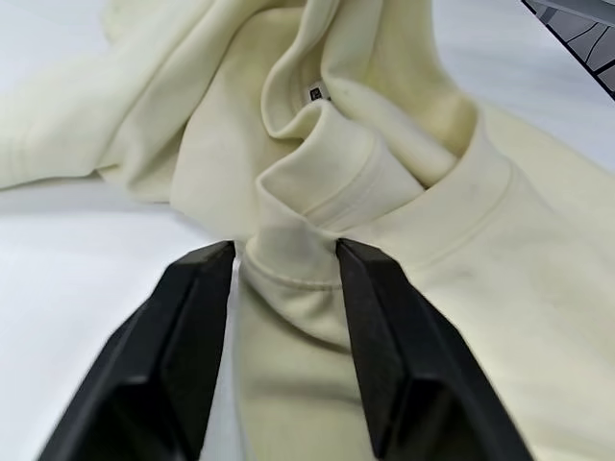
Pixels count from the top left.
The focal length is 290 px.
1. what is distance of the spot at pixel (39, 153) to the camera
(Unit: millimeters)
Roughly 102 millimeters.
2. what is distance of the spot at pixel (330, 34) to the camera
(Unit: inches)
The camera is 4.1 inches from the spot at pixel (330, 34).
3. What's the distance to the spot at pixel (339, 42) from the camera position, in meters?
Roughly 0.106 meters from the viewpoint.
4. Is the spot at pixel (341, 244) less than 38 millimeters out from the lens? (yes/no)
No.
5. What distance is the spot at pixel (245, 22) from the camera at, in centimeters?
Around 10.9 centimeters.
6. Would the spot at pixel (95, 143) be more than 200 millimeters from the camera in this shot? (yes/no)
No.
